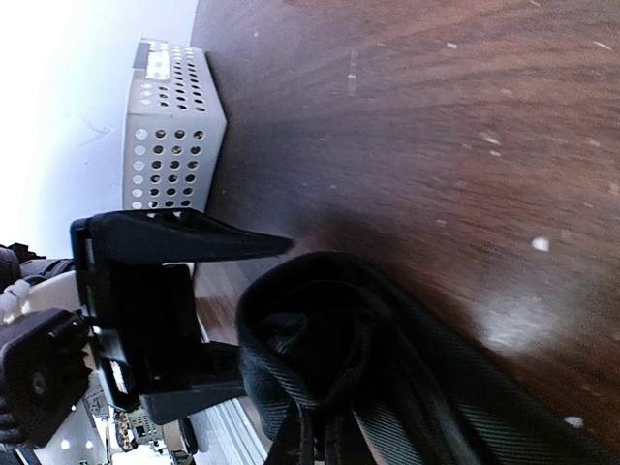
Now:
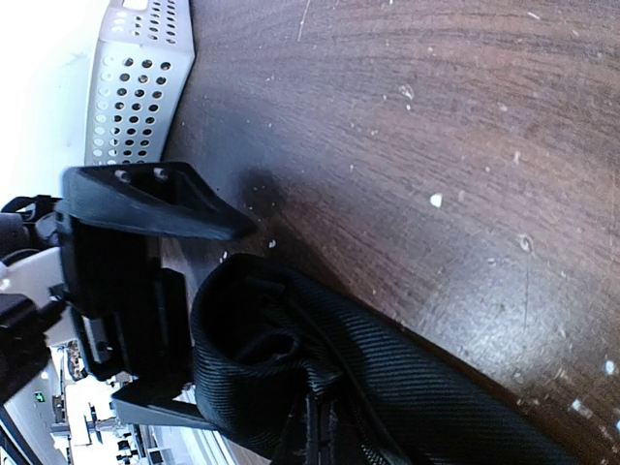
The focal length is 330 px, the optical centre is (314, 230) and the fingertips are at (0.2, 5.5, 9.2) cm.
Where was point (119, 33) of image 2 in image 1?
[147, 105]
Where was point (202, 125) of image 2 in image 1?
[248, 192]
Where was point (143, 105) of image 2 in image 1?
[180, 176]
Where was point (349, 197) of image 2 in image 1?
[442, 253]
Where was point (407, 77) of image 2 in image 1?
[486, 122]
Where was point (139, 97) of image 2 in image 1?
[174, 168]
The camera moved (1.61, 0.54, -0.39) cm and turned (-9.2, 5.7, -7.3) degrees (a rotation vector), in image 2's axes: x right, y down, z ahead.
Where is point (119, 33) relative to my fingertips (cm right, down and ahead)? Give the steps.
In image 1: (147, 105)
Lens distortion: too large to triangulate
Depth ≈ 18.6 cm
Right of the camera ≈ -14.7 cm
Down from the camera ≈ -14.8 cm
From the fingertips = (right, down, depth) - fingertips = (-14.7, -14.8, 18.6) - (0.2, 5.5, 9.2) = (-14.9, -20.3, 9.4) cm
Between the fingers? no
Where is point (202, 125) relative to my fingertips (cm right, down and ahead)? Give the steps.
In image 1: (248, 192)
Lens distortion: too large to triangulate
Depth ≈ 20.1 cm
Right of the camera ≈ -7.4 cm
Down from the camera ≈ -6.9 cm
From the fingertips = (right, down, depth) - fingertips = (-7.4, -6.9, 20.1) - (0.2, 5.5, 9.2) = (-7.6, -12.4, 10.9) cm
Between the fingers? no
